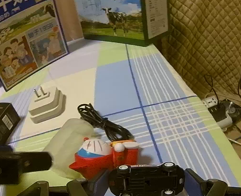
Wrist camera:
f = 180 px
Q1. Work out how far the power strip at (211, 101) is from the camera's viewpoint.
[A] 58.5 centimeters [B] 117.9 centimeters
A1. A

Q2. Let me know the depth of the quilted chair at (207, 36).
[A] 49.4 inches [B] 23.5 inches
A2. B

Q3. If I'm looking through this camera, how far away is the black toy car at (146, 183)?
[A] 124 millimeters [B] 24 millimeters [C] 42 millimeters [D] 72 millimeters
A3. A

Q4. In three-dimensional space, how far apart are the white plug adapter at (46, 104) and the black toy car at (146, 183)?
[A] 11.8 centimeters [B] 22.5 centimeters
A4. B

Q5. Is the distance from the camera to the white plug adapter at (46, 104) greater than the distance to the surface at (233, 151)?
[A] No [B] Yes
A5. B

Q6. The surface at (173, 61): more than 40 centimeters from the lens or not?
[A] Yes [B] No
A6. A

